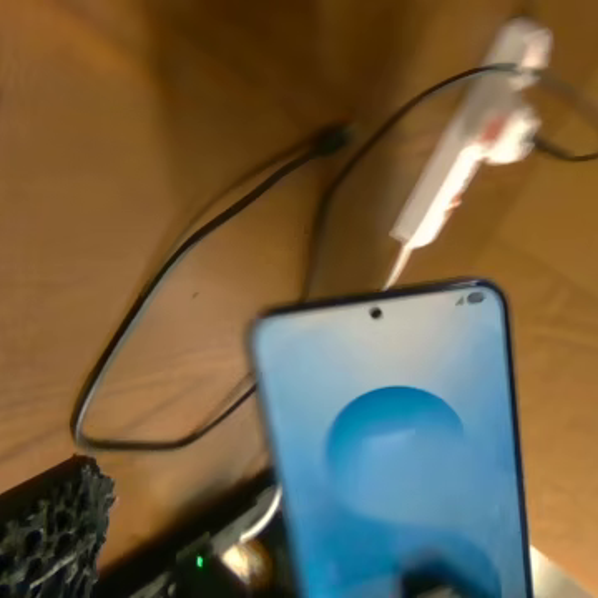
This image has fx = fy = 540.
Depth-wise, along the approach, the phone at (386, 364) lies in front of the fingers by 2in.
